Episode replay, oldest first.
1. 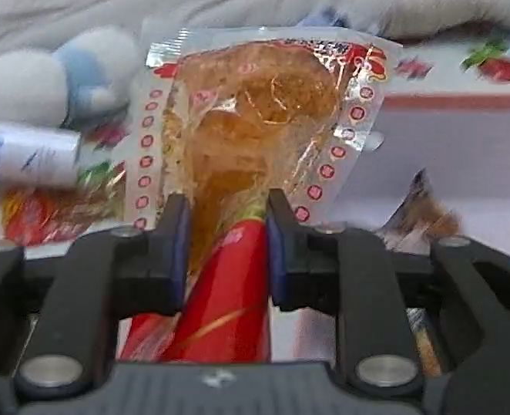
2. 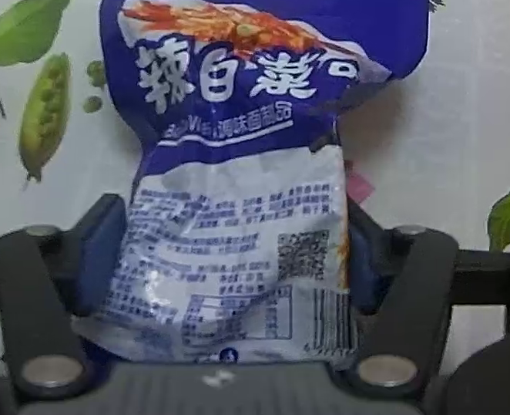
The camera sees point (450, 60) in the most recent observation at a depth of 21 cm.
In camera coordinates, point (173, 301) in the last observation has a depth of 12 cm.
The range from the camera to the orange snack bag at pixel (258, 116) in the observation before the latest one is 16 cm.
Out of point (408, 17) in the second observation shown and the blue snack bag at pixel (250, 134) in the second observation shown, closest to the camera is the blue snack bag at pixel (250, 134) in the second observation shown.
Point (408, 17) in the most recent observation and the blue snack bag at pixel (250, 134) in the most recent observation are 7 cm apart.
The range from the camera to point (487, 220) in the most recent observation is 18 cm.
